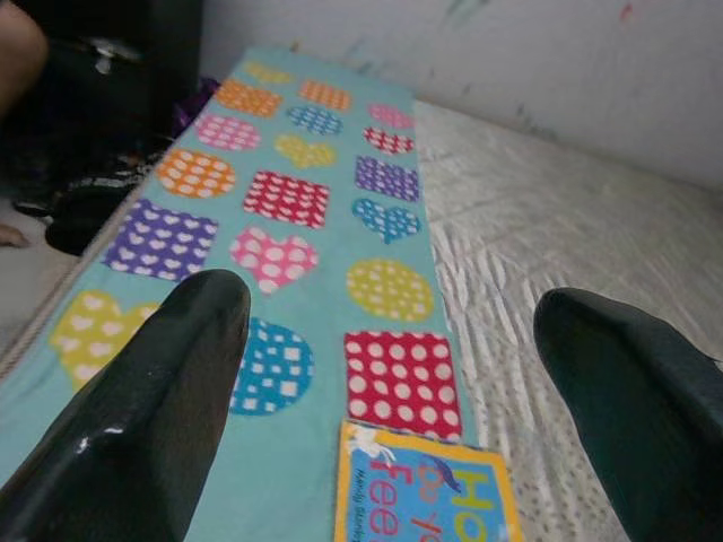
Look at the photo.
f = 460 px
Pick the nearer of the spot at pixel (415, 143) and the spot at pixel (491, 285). the spot at pixel (491, 285)
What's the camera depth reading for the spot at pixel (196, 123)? about 0.859m
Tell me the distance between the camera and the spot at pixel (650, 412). about 0.066m
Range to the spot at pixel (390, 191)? about 0.897m
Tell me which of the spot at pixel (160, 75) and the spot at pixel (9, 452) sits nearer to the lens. the spot at pixel (9, 452)
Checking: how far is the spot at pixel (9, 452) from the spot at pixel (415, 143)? about 0.969m
